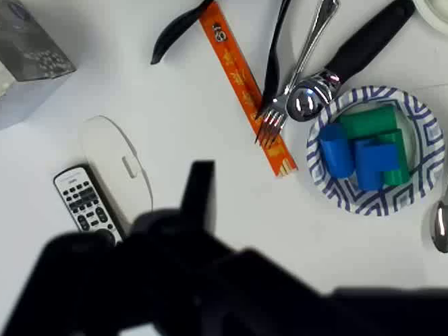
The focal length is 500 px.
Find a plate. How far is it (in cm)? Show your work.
Pixel: (380, 202)
Edges: (313, 181), (436, 119)
Span in pixels = sqrt((436 - 313)^2 + (181 - 119)^2) = 138 px
True span: about 15.0 cm
Distance from the camera = focal length * true span / span in pixels = 500 * 15.0 / 138 = 54.3 cm
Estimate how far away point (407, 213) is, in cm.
58.8
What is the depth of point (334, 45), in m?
0.56
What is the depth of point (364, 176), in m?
0.54
